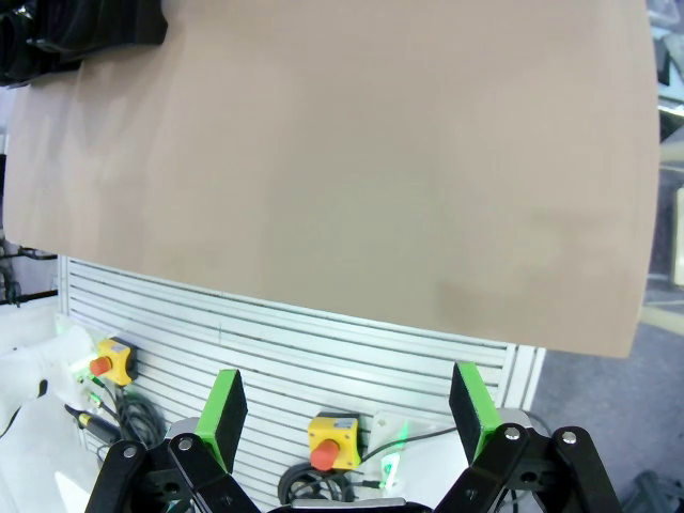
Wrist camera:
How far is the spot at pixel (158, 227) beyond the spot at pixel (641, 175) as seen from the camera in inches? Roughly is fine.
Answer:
About 7 inches.
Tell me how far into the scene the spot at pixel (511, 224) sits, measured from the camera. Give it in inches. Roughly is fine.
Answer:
The spot at pixel (511, 224) sits about 15 inches away.
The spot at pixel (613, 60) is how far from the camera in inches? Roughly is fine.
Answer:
It's roughly 13 inches from the lens.
